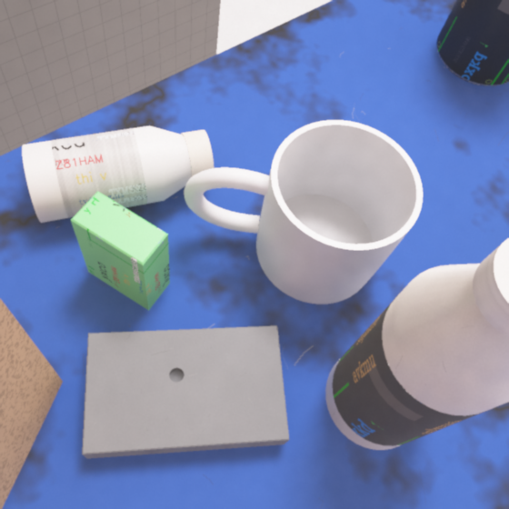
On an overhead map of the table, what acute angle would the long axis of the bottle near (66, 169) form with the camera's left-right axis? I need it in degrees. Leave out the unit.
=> 16
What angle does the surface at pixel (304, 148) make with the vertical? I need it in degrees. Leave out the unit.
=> 0
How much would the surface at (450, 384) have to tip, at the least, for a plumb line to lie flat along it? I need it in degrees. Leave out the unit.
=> 24
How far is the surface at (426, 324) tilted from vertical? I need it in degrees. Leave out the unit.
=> 24
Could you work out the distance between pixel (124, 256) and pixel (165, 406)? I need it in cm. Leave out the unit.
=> 8
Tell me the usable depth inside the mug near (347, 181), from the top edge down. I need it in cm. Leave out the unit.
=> 6
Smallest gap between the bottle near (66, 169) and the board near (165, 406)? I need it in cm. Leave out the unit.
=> 7
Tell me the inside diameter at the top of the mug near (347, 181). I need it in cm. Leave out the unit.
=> 7
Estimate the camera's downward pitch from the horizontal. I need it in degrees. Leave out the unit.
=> 62
